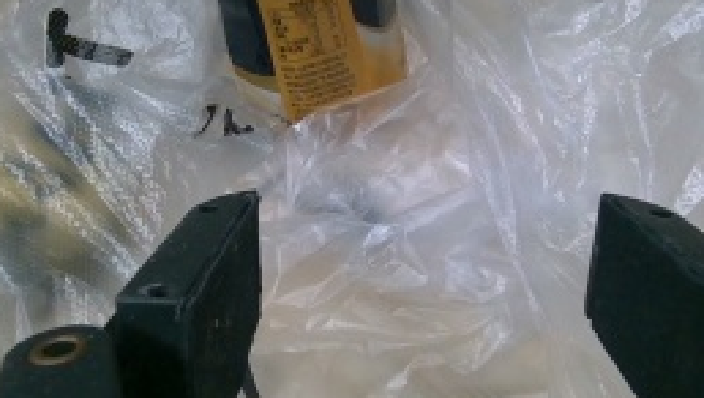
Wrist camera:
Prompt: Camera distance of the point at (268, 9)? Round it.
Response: Roughly 16 centimetres from the viewpoint.

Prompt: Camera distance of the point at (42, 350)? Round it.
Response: Roughly 7 centimetres from the viewpoint.

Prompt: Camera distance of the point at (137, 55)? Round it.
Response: Roughly 18 centimetres from the viewpoint.

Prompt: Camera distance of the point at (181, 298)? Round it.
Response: Roughly 7 centimetres from the viewpoint.

